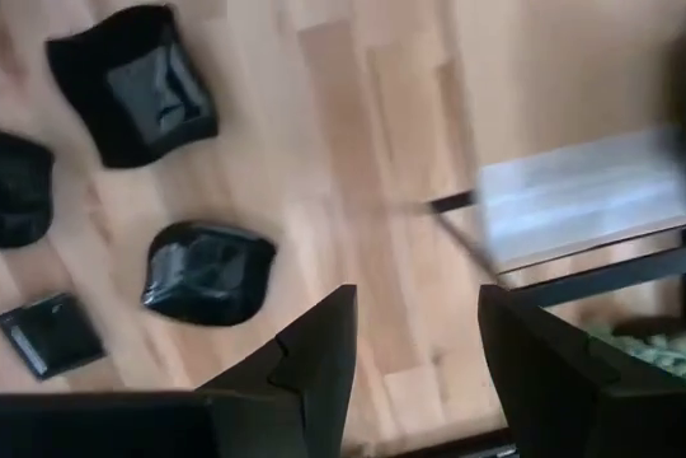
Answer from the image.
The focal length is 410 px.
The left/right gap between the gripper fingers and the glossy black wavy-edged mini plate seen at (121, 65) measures one hundred seventy-five millimetres to the left.
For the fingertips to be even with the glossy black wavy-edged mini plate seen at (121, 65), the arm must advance one hundred seventy-six millimetres.
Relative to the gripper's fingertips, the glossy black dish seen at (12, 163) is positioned two hundred sixty-two millimetres to the left, zero millimetres up and one hundred seventy-five millimetres forward.
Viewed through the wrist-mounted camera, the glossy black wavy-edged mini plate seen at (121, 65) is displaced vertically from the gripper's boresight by sixty-one millimetres up.
